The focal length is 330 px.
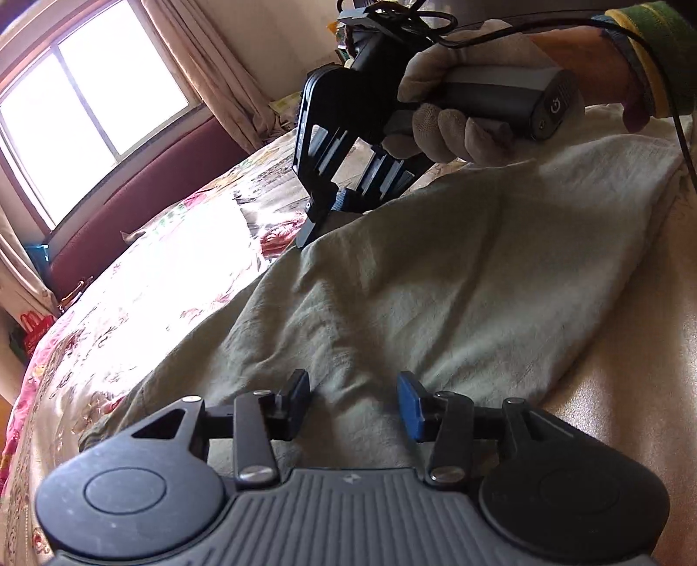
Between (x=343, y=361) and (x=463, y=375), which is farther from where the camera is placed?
(x=343, y=361)

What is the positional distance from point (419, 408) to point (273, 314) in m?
0.133

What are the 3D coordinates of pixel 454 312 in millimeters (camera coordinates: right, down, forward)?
(54, 5, 167)

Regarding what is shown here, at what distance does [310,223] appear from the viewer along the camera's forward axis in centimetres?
25.2

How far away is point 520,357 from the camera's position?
0.131 meters

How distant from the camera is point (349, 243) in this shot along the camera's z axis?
21.5cm

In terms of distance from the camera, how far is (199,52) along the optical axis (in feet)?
4.935

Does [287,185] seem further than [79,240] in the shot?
No

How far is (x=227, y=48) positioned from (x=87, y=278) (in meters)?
1.793

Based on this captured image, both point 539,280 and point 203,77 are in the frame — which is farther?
point 203,77

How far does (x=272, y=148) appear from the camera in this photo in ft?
3.224

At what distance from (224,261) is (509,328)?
36.9cm

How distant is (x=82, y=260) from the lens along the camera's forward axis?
5.192 ft

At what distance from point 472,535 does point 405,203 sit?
203 millimetres

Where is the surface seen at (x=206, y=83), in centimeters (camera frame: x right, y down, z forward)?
(-94.6, -142.3, 160.6)

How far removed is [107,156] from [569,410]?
2.657 m

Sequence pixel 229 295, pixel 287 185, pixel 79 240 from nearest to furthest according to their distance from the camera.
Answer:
pixel 229 295 → pixel 287 185 → pixel 79 240

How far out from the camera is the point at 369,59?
0.177 meters

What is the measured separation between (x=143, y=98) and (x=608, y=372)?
2.705 metres

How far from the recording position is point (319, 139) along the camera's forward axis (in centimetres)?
21.5

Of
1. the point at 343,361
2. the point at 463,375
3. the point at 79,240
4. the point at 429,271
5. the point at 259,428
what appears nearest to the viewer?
the point at 259,428

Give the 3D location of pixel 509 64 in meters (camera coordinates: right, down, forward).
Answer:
(0.086, -0.129, 0.126)

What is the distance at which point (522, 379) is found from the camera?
0.123m
